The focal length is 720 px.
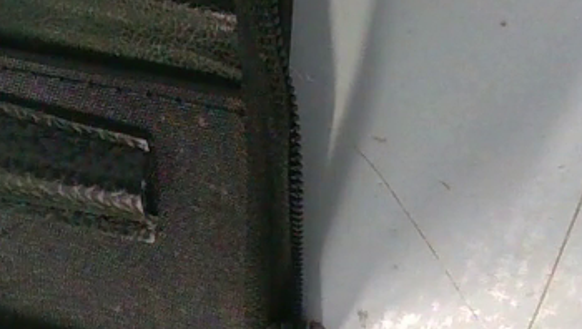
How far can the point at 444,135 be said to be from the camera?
11.4cm

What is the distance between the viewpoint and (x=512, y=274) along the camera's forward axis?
0.404 feet

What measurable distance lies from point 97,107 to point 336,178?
44 millimetres

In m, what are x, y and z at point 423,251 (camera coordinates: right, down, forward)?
(0.024, 0.016, 0.127)

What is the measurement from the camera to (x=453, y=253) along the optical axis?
12.5cm

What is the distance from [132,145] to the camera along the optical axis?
129 millimetres

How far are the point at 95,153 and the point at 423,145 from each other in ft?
0.191

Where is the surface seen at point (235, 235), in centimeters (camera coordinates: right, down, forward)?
(-1.0, 1.3, 13.4)

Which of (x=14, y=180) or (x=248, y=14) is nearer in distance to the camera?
(x=248, y=14)

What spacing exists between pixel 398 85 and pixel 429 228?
0.027 metres

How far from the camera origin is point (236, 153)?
0.123 metres

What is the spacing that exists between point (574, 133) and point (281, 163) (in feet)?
0.152

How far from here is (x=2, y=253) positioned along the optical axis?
0.507 feet

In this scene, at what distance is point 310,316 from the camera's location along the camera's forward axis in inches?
5.65

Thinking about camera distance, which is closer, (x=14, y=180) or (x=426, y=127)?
(x=426, y=127)

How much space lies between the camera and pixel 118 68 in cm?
12.3

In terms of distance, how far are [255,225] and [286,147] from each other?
0.72 inches

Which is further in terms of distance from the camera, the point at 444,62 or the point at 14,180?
the point at 14,180

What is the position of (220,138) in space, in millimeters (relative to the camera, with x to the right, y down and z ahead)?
(-12, -4, 123)

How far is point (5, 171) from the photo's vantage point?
13.4 centimetres
